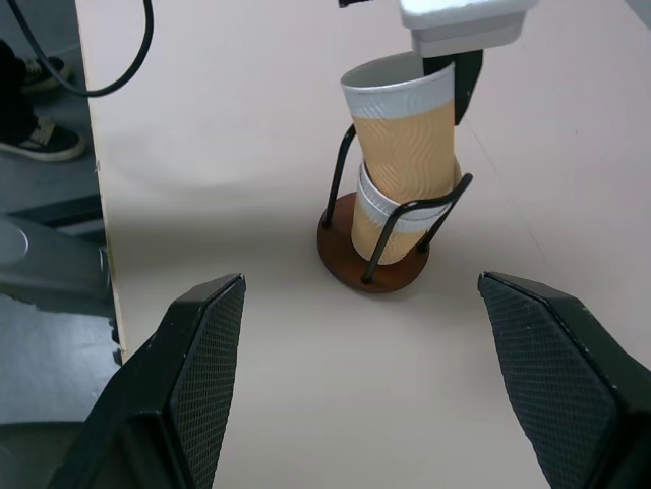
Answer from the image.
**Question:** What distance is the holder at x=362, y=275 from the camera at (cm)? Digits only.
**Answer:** 34.5

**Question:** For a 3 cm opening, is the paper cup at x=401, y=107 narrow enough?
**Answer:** no

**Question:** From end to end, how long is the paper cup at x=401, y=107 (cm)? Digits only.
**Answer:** 8.8

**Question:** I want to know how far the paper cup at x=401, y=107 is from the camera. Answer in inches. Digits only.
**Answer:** 8.5

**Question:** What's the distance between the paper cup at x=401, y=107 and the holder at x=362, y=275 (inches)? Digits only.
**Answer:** 6.4

